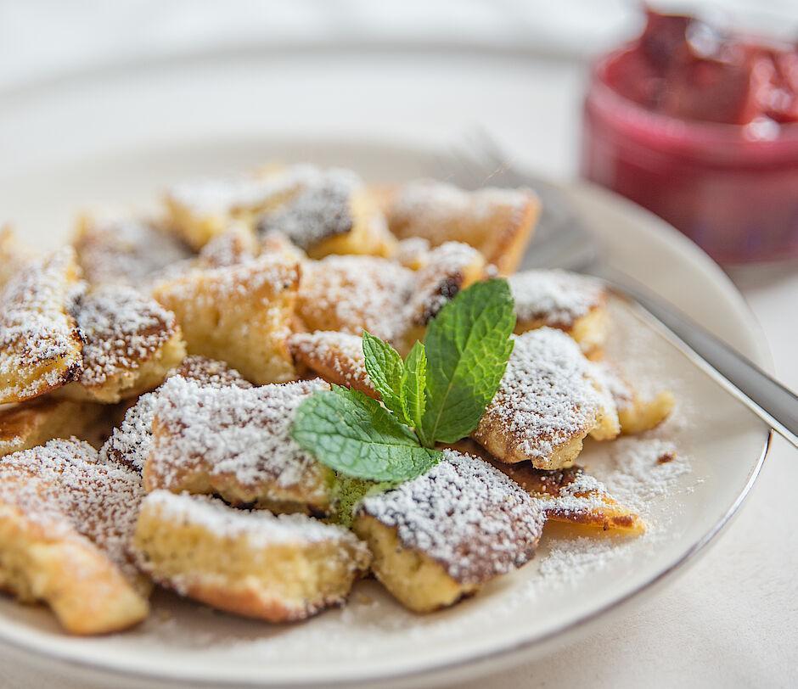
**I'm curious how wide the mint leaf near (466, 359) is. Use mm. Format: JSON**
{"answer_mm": 20}

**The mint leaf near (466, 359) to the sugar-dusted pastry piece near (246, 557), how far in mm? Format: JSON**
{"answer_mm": 79}

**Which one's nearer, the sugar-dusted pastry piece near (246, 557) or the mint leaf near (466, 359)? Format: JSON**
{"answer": "sugar-dusted pastry piece"}

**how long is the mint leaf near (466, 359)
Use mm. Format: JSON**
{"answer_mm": 41}

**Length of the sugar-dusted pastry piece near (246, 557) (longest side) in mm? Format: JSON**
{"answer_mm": 48}

